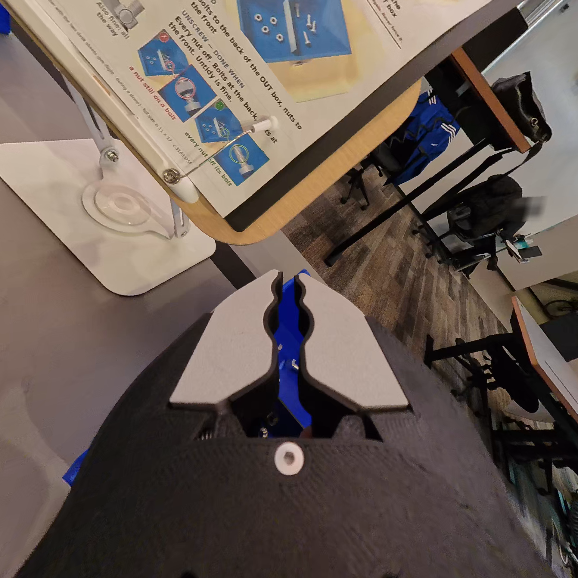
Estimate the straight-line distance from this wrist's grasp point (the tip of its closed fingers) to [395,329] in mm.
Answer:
2187

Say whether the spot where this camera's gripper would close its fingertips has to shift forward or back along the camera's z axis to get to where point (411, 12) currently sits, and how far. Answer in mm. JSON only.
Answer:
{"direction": "forward", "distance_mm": 55}

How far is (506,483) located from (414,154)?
3.09 m

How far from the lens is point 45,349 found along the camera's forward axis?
22.8cm

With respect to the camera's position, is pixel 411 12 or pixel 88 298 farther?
pixel 88 298

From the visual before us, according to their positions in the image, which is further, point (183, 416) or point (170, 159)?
point (170, 159)

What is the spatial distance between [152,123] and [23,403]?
25.7 cm

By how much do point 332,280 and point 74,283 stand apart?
1700 mm

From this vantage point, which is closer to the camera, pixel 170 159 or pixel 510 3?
pixel 170 159

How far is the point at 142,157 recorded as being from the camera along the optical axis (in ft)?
0.58

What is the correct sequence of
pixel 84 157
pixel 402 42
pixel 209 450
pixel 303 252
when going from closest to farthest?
pixel 209 450 < pixel 402 42 < pixel 84 157 < pixel 303 252

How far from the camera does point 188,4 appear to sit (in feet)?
0.61

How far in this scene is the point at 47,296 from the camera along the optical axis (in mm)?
245

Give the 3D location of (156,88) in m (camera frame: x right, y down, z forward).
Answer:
(-0.103, -0.157, 0.189)

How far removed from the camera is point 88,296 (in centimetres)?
26.6

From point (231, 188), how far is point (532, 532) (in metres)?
3.46

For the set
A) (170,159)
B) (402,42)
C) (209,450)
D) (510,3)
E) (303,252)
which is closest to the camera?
(209,450)

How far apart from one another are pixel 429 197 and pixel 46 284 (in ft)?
15.08

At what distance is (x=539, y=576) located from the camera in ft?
0.13

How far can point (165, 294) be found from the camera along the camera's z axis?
316 mm

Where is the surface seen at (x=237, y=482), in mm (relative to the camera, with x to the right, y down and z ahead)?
(-10, 37, 47)

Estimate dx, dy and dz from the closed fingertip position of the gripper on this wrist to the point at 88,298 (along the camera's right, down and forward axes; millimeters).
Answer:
(-220, 18, 120)

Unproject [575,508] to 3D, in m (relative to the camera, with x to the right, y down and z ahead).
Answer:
(3.013, 2.308, 2.549)

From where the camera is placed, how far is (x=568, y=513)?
8.152 ft

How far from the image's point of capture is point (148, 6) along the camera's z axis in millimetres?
186

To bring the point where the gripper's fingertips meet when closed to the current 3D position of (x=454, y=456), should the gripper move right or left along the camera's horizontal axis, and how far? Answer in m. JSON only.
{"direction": "right", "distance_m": 0.036}

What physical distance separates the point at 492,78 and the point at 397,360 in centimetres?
440.9
